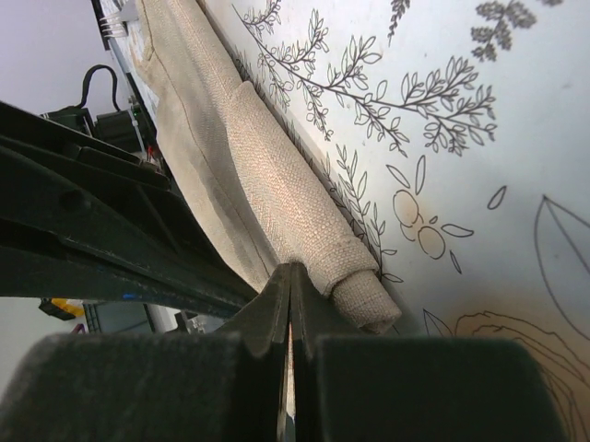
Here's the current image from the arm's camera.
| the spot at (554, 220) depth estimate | 0.059 metres |
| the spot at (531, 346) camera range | 0.070 metres |
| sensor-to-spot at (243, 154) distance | 0.133 metres |
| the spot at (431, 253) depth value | 0.087 metres |
